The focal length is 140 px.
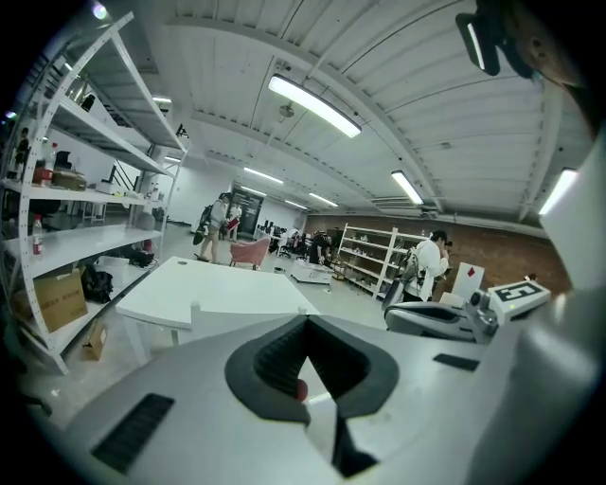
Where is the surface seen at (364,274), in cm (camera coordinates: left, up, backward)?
(-188.2, -100.9, -435.1)

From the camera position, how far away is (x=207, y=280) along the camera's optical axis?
661 mm

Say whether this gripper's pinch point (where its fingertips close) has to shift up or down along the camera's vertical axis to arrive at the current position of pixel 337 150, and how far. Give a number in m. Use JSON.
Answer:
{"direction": "up", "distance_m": 1.925}

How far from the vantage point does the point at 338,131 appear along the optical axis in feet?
6.576

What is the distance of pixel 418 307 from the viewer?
15.3 centimetres

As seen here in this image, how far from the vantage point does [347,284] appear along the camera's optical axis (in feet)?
14.251

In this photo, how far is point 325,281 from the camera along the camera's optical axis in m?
3.696

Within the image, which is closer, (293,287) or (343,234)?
(293,287)

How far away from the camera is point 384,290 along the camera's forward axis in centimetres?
384.1

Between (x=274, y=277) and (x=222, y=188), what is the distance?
5.303 m

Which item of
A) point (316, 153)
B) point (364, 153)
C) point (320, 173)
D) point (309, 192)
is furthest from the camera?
point (309, 192)

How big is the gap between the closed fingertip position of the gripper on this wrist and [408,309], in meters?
0.138

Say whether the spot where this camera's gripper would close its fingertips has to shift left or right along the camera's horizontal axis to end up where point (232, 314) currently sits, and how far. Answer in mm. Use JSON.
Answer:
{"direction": "left", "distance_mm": 292}

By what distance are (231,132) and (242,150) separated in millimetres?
1045

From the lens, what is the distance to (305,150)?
9.407 ft

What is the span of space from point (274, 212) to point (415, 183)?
14.718 feet

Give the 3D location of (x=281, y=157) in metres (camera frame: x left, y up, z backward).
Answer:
(0.635, 2.275, -3.450)

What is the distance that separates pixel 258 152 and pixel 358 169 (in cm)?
266.2

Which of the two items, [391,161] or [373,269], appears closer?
[391,161]

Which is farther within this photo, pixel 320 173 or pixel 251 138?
pixel 320 173

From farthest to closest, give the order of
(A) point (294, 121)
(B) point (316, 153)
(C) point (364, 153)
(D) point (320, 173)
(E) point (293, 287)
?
(D) point (320, 173)
(B) point (316, 153)
(C) point (364, 153)
(A) point (294, 121)
(E) point (293, 287)

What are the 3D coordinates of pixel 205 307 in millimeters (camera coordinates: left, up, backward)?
(385, -250, -460)

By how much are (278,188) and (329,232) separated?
247.5 centimetres

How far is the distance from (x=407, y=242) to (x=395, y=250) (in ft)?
2.111

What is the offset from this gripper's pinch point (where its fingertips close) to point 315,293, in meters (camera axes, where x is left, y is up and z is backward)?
(-0.213, -1.034, -2.872)

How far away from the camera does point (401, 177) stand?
6.720 ft

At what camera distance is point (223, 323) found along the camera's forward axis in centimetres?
41.7
